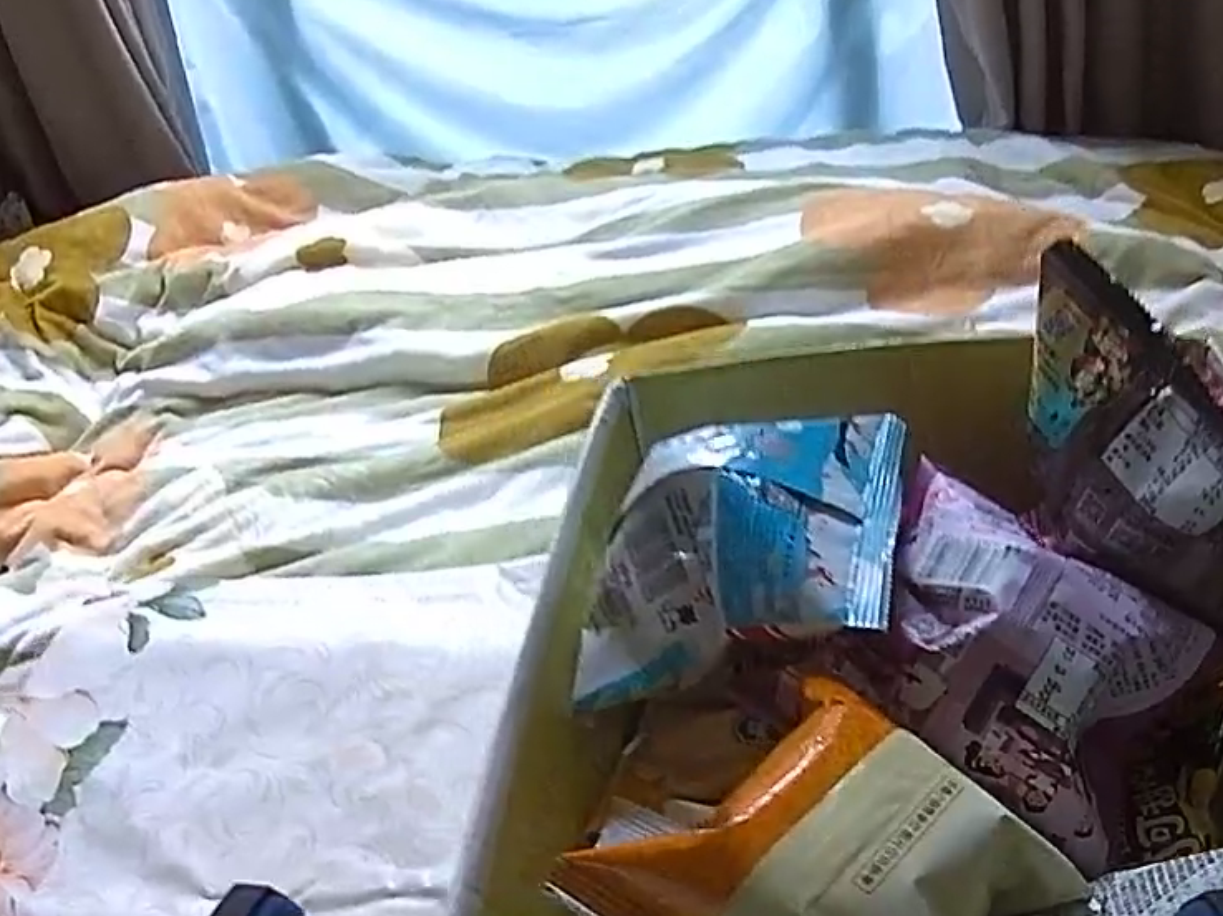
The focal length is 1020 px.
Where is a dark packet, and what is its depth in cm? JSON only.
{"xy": [1154, 487], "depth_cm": 31.6}
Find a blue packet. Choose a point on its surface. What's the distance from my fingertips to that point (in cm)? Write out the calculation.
Where the fingertips would meet: pixel (734, 888), depth ≈ 12.9 cm
Blue packet: pixel (748, 532), depth ≈ 30.6 cm
Forward = object depth - fingertip depth = 30.6 - 12.9 = 17.7 cm
Right of the fingertips ≈ 0.6 cm
Down from the fingertips ≈ -5.9 cm
Distance = √(forward² + right² + down²) = √(17.7² + 0.6² + (-5.9)²) = 18.7 cm
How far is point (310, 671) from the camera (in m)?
0.493
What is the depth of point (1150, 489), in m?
0.316
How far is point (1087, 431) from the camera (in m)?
0.327
